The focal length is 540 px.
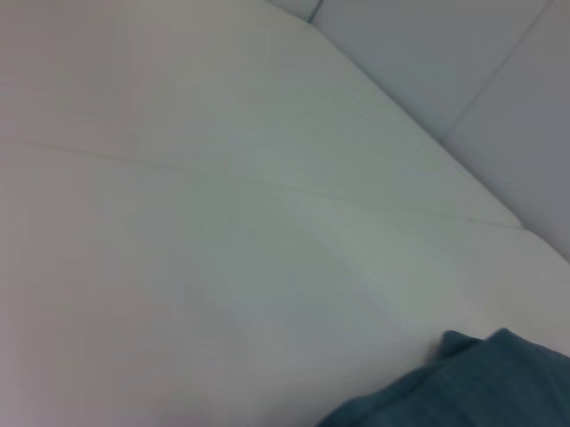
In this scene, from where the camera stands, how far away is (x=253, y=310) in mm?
285

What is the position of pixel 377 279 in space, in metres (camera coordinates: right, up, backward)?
(0.070, -0.045, -0.390)

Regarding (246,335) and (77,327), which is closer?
(77,327)

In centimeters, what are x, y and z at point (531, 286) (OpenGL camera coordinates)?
(26.1, -7.3, -56.8)

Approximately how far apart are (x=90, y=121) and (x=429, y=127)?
0.667m

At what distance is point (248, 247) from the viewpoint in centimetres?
32.9

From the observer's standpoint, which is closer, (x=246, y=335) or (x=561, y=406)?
(x=246, y=335)

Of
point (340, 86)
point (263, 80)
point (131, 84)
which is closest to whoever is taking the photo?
point (131, 84)

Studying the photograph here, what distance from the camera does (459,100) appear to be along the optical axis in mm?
861

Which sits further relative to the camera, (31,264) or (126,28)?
(126,28)

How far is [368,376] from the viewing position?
295 mm

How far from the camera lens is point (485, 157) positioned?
0.827 meters

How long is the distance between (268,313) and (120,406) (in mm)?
106

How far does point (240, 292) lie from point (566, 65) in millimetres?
668

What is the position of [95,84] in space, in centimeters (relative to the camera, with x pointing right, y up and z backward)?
(-13.0, 9.4, -38.6)

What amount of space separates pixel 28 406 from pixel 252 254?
164 millimetres

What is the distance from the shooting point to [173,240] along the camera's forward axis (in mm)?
295

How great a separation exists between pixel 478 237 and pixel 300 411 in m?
0.419

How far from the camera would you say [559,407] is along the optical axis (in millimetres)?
346

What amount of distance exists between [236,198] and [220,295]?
10.3 centimetres

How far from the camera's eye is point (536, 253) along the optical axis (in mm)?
678

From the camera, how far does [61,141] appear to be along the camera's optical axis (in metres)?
0.310

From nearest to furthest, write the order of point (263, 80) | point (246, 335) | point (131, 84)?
point (246, 335) → point (131, 84) → point (263, 80)
